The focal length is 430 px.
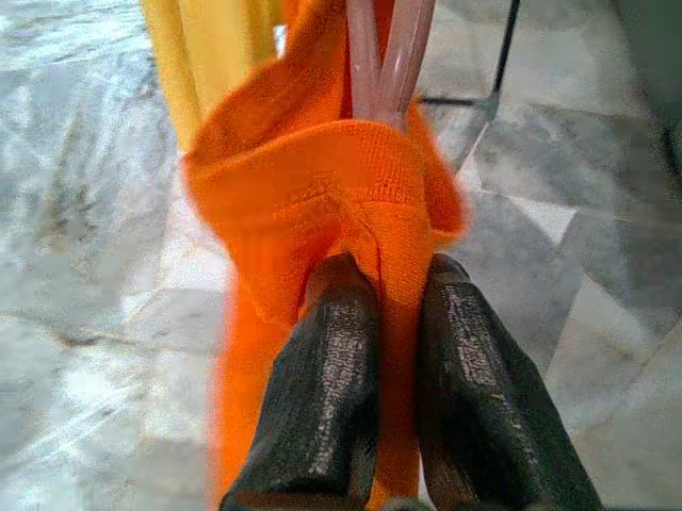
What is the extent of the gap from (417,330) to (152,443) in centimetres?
80.0

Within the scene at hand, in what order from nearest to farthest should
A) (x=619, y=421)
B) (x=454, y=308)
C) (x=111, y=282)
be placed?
(x=454, y=308) < (x=619, y=421) < (x=111, y=282)

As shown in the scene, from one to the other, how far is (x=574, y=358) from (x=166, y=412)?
715 mm

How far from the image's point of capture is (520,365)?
62 mm

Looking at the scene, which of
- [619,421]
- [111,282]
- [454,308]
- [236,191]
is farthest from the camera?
[111,282]

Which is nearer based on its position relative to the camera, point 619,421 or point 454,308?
point 454,308

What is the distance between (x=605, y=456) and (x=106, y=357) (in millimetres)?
871

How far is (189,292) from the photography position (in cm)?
86.3

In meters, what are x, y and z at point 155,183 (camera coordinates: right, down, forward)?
(-0.430, -0.156, 1.005)

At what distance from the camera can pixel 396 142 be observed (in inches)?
2.99

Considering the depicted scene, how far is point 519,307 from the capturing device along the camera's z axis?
0.80 metres

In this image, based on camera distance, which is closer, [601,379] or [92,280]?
[601,379]

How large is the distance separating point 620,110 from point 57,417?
1316mm

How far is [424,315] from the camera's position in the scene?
68mm

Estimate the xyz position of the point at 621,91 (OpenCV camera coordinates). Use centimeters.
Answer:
(66.4, -37.8, 101.8)

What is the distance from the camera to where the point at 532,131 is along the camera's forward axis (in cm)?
98.2

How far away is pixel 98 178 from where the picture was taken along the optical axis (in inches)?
40.35

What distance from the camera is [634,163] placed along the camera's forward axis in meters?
0.92

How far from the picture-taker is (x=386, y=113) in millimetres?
87

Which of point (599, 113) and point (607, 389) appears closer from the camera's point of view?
point (607, 389)

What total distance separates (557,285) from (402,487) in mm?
838

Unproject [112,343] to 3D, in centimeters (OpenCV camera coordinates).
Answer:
(-43.2, 17.5, 82.1)

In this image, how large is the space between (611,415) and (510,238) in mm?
347
